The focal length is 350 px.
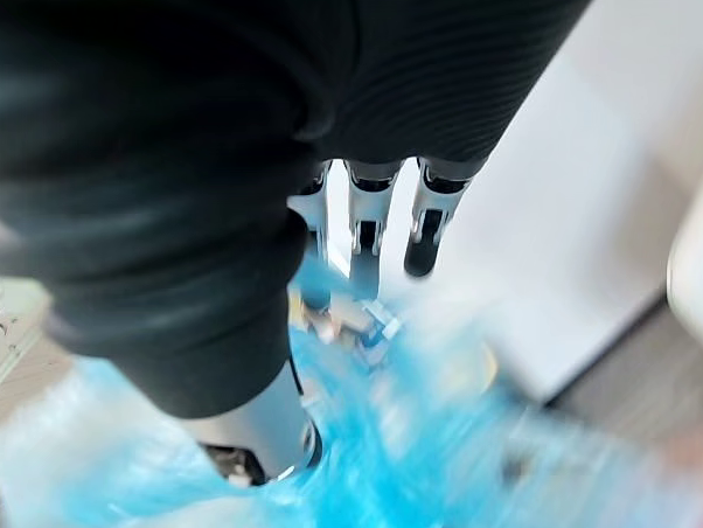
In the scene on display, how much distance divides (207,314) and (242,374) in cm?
2.0

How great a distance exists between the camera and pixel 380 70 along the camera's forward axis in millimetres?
60

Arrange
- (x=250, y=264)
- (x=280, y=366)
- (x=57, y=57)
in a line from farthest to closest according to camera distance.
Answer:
(x=280, y=366), (x=250, y=264), (x=57, y=57)

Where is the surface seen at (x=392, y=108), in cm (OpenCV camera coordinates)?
(0.8, -2.9, 6.9)

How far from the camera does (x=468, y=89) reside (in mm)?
66

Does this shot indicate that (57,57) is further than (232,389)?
No

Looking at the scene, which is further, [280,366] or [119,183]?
[280,366]

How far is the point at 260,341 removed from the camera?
2.91 inches

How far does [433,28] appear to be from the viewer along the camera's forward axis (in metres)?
0.055

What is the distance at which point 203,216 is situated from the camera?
0.051 metres

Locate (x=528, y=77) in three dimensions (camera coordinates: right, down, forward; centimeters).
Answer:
(3.3, -3.5, 6.8)

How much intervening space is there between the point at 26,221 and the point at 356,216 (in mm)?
127

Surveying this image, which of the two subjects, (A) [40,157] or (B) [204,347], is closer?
(A) [40,157]

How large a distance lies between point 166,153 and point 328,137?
0.111ft

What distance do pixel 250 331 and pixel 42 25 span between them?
52 mm

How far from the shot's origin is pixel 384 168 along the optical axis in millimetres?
131

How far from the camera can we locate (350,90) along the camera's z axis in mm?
62

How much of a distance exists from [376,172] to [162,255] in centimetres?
9.4

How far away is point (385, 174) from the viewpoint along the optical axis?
0.135 m

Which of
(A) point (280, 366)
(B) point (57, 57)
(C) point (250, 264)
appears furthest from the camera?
(A) point (280, 366)

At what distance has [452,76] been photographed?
62 millimetres

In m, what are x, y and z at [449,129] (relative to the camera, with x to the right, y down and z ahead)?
(0.021, -0.029, 0.078)
